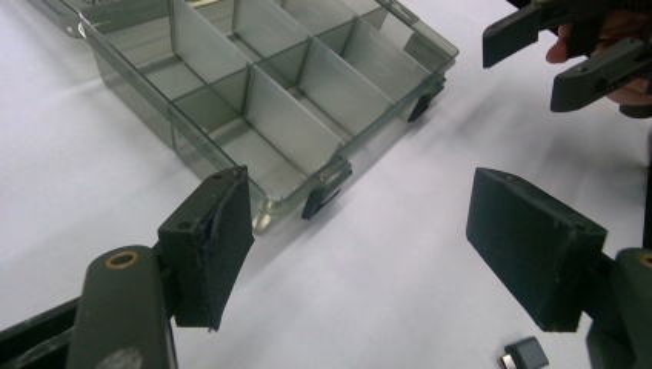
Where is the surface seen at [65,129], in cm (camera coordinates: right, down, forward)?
(-12.8, -2.7, 16.3)

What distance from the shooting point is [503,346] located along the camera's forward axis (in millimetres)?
179

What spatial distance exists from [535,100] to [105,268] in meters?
0.376

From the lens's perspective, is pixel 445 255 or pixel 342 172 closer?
pixel 342 172

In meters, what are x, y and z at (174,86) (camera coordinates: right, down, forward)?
(-0.090, -0.058, 0.197)

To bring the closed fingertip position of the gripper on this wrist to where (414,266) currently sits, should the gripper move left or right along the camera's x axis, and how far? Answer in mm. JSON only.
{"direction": "right", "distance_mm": 40}

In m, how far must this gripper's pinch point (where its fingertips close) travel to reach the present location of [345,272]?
0.074

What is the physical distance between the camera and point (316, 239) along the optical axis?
176 millimetres

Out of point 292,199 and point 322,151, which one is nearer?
point 292,199

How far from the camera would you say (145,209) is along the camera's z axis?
0.510 ft

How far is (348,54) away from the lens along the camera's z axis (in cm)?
24.3

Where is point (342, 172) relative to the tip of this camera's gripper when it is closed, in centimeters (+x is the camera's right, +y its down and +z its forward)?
(-0.2, -0.8, 4.9)

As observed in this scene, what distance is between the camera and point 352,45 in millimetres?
237

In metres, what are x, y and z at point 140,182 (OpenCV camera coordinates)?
(-0.090, -0.001, 0.162)

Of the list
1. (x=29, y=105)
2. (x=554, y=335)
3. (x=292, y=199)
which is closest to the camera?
(x=292, y=199)

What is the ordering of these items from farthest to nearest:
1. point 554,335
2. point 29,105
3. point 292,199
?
point 554,335, point 29,105, point 292,199

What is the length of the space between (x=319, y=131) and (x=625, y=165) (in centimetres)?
33.0

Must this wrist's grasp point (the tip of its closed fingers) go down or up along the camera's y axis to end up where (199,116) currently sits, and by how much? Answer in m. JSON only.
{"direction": "up", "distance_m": 0.036}

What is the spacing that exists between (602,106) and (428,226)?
1.023 ft

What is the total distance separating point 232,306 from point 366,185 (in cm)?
10.3

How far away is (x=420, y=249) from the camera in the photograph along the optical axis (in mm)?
194

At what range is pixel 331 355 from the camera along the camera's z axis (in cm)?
14.9

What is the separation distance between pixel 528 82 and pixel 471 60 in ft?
0.228

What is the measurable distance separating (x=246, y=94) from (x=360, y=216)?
0.093 m

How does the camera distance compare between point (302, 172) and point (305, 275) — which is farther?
point (302, 172)

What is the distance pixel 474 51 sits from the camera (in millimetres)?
337

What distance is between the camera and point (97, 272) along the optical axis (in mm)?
60
